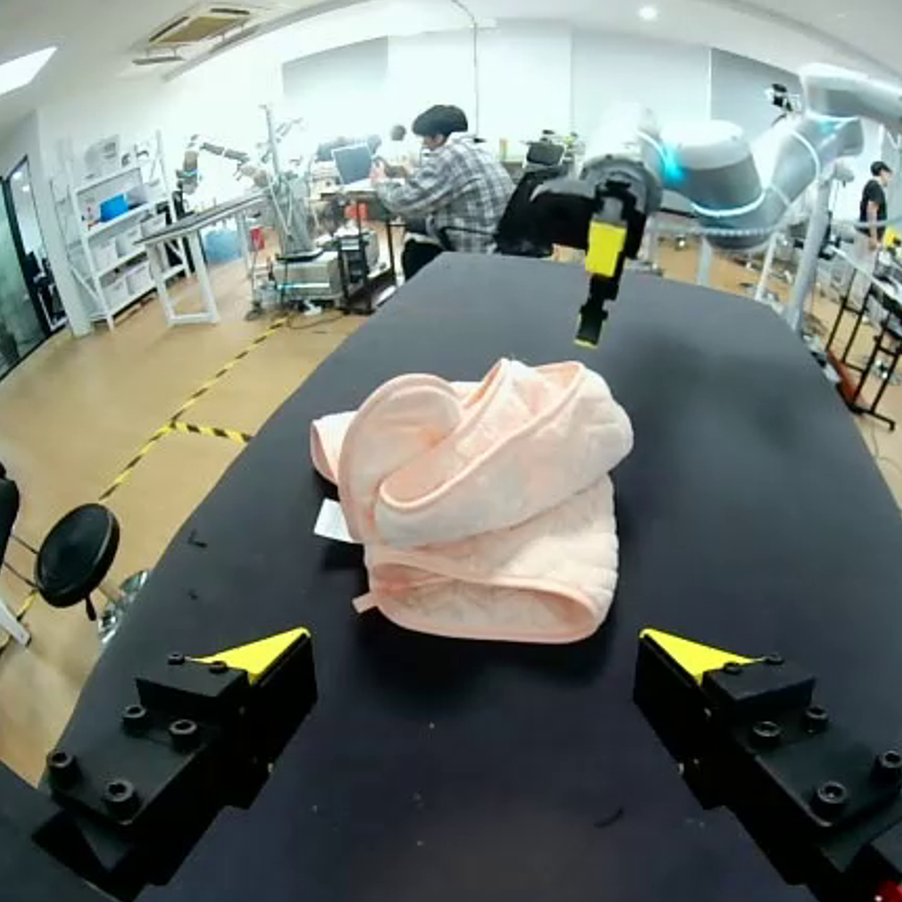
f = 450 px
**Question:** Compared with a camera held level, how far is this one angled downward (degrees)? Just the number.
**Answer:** 41

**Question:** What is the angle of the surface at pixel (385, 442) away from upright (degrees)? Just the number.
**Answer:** 28

